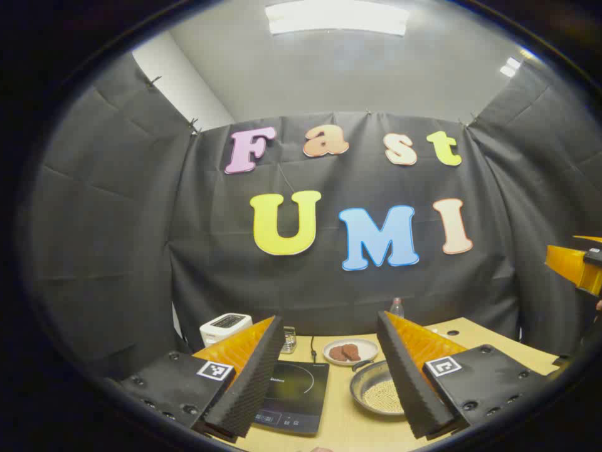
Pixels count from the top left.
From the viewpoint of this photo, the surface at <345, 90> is 182.5 cm away.
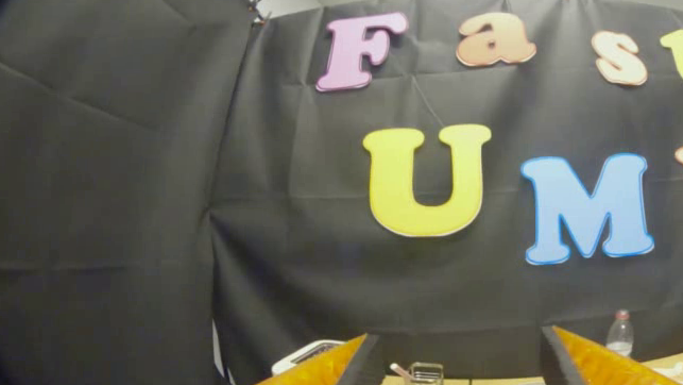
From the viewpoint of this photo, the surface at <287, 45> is 120.5 cm away.
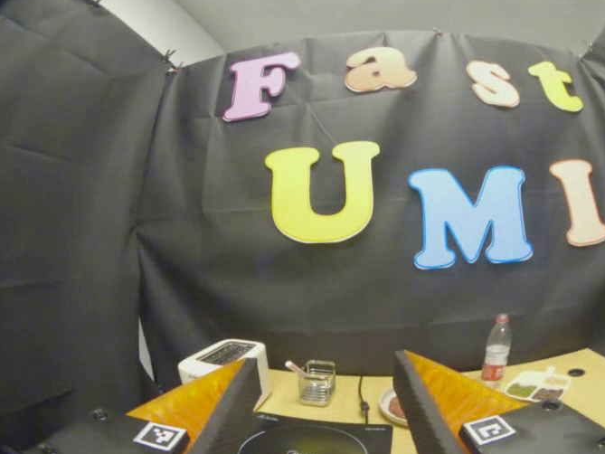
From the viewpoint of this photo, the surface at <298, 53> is 98.8 cm away.
